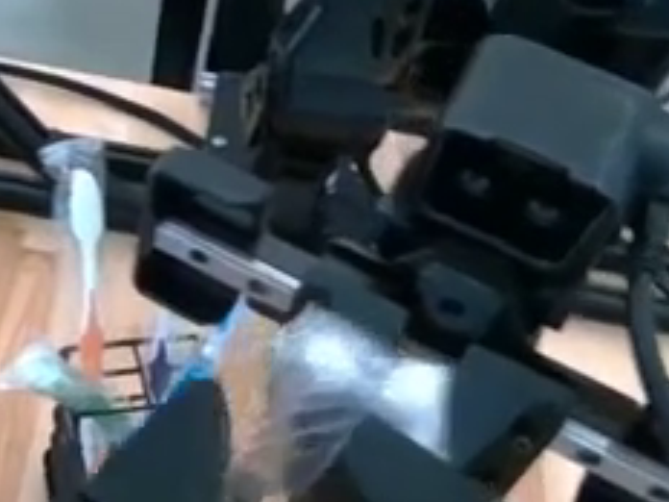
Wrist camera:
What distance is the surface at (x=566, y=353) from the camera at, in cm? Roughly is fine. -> Around 67 cm.
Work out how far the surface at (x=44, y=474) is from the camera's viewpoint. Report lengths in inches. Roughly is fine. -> I'd say 19 in.
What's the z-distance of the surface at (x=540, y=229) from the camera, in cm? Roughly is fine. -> 25 cm, roughly.
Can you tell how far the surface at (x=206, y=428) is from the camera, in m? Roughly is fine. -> Roughly 0.09 m.
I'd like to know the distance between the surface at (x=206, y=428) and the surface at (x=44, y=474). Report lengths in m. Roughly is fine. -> It's about 0.43 m.
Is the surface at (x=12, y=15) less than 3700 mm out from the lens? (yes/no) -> Yes
